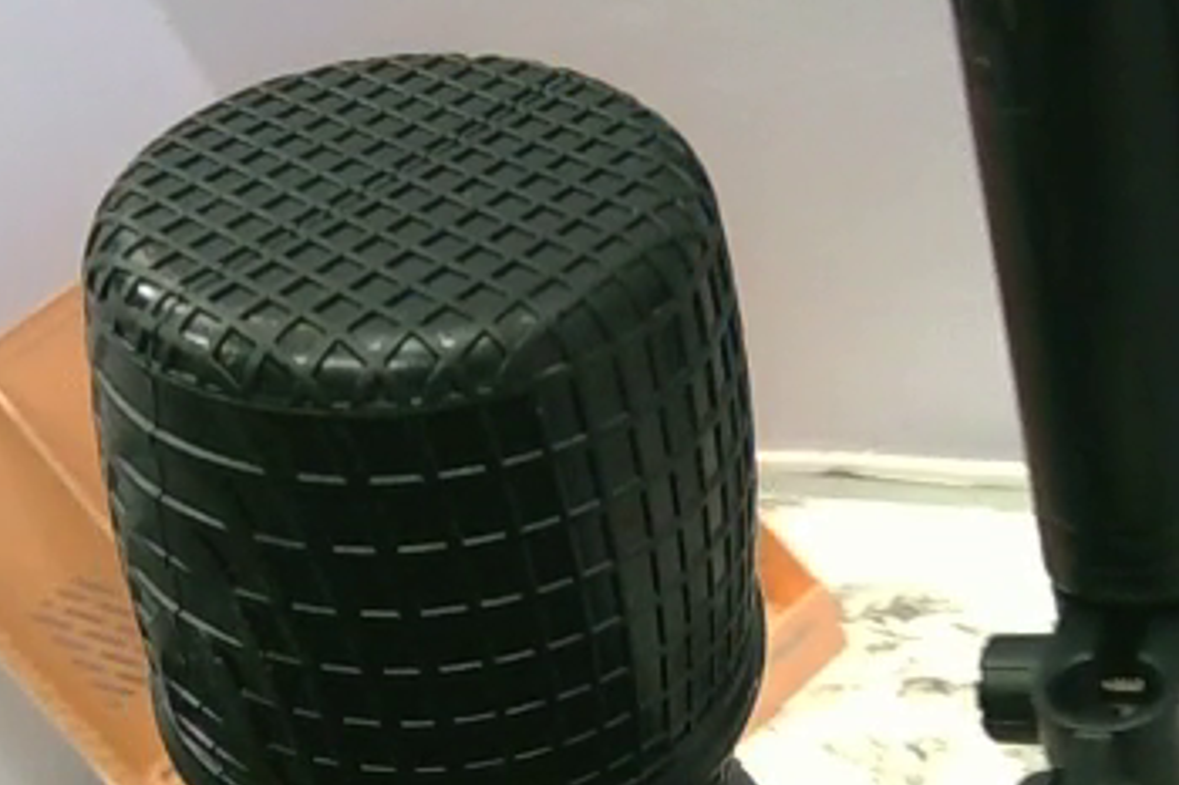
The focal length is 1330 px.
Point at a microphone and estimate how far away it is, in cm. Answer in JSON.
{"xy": [429, 422], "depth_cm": 6.8}
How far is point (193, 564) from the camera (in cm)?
7.7
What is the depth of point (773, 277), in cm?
71.8
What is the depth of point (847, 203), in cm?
65.5
